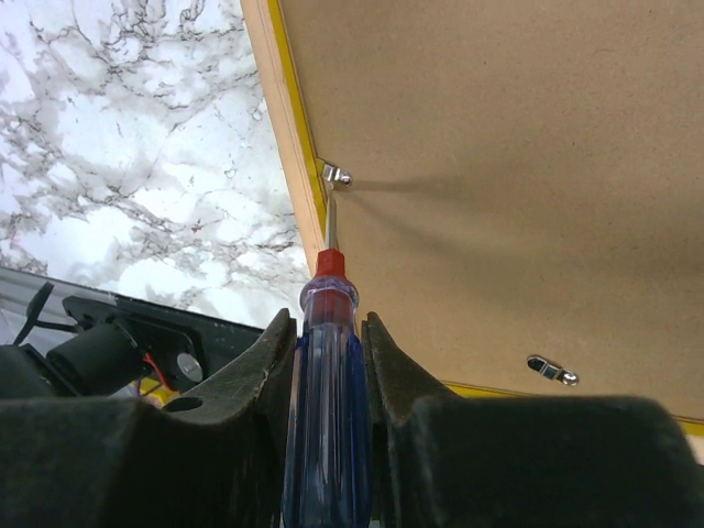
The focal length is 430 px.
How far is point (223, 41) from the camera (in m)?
0.23
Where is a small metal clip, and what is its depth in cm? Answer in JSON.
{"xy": [551, 371], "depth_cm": 20.4}
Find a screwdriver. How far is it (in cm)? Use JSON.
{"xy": [328, 442], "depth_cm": 9.7}
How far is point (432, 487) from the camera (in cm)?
3.1
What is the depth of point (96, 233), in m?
0.37
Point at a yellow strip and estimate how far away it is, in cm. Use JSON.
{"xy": [314, 165], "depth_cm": 22.1}
